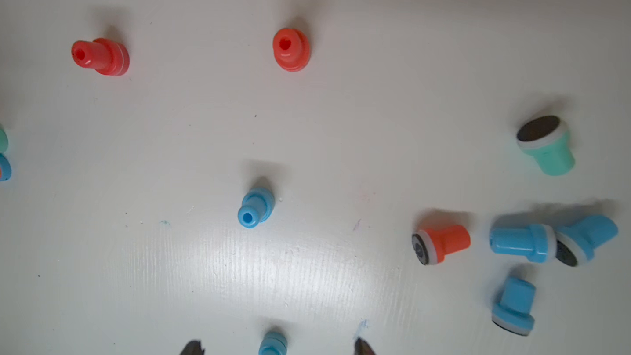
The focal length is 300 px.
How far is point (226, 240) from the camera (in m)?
0.270
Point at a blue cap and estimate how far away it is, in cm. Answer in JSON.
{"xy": [512, 316], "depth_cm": 22.1}
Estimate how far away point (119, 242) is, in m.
0.289
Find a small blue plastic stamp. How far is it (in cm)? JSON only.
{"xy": [257, 203], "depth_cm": 23.3}
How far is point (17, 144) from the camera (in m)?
0.281
